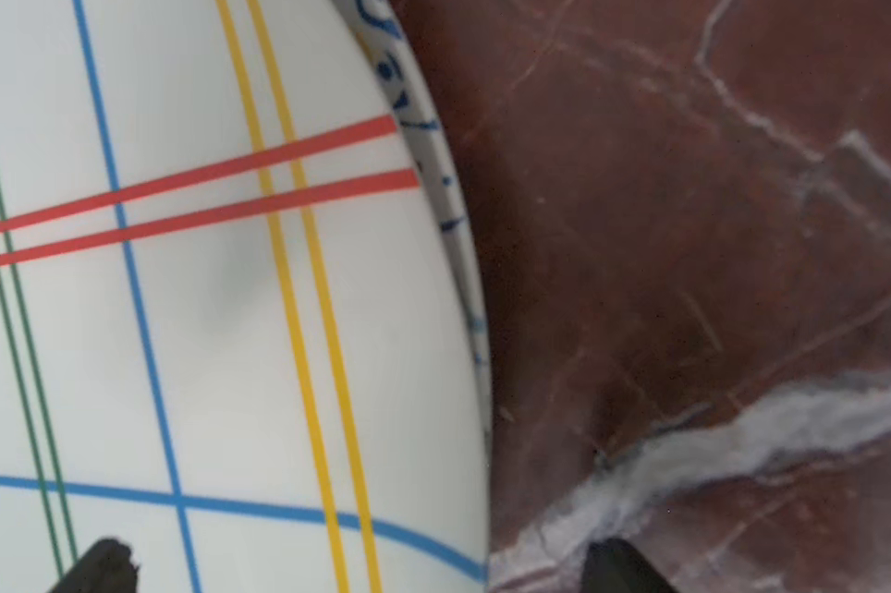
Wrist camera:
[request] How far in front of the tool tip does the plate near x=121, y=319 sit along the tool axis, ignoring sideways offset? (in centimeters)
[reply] 5.7 cm
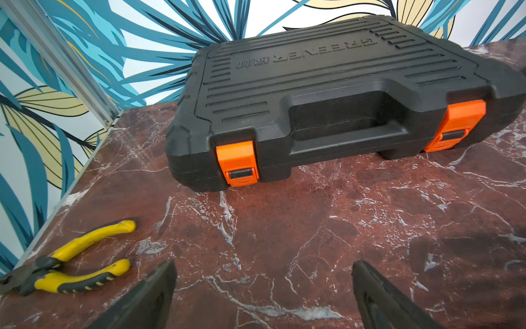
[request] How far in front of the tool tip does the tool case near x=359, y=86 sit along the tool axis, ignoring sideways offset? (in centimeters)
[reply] 15.0 cm
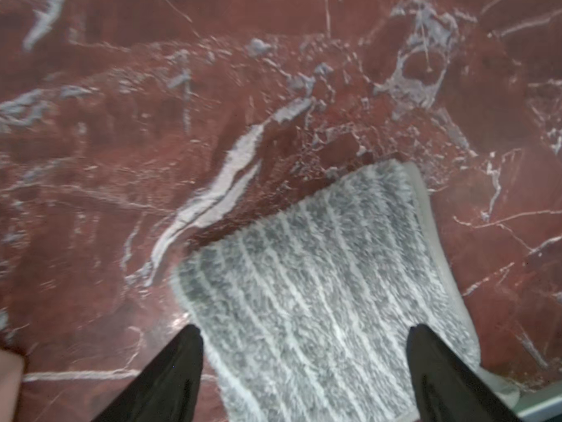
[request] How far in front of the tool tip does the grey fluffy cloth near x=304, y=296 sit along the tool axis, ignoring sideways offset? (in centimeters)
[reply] 4.0 cm
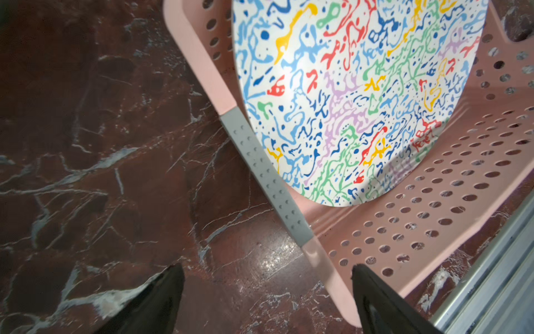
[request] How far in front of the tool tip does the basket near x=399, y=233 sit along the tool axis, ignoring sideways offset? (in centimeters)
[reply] 5.1 cm
